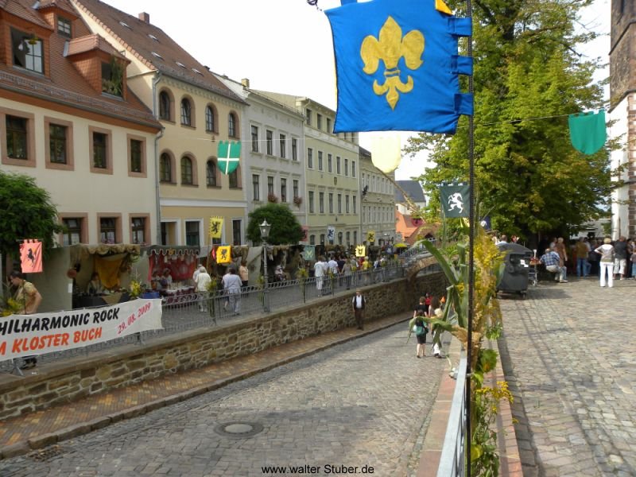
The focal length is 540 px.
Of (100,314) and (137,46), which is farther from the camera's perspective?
(137,46)

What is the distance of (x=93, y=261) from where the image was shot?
54.2ft

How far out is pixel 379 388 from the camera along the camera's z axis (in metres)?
9.99

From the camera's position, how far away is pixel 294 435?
7.51m

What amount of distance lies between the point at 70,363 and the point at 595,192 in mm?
21781

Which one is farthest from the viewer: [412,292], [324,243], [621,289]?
[324,243]

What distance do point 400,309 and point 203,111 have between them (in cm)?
1381

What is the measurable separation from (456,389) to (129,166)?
20543 mm

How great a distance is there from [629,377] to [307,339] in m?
10.5

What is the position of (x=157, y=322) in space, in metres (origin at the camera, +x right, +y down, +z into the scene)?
(-3.35, 1.76, 11.31)

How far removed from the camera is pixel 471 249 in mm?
4488

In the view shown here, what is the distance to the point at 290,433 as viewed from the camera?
7.58 metres

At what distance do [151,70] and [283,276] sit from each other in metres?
10.8

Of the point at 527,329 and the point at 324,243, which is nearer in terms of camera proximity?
the point at 527,329

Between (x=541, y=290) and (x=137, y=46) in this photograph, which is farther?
(x=137, y=46)

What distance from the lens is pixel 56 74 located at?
65.6 ft

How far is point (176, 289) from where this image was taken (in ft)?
59.8

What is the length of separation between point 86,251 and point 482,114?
51.6 feet

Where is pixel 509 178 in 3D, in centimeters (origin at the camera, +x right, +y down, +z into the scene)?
(777, -244, 2194)

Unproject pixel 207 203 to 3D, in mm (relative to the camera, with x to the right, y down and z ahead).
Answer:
(-5617, -1752, 27359)

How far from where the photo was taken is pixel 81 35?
23438mm

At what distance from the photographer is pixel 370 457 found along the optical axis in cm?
665

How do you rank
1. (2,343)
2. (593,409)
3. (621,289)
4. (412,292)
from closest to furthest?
(593,409) < (2,343) < (621,289) < (412,292)
